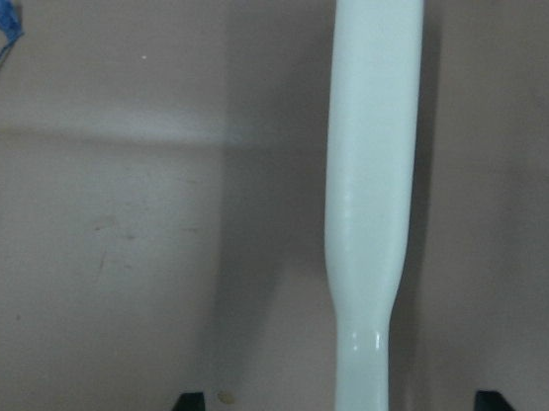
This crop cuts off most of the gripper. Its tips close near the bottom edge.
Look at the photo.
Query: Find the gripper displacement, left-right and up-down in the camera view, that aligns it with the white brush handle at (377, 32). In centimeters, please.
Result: right: 2; up: 14
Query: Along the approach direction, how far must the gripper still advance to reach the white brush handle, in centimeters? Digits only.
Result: 6
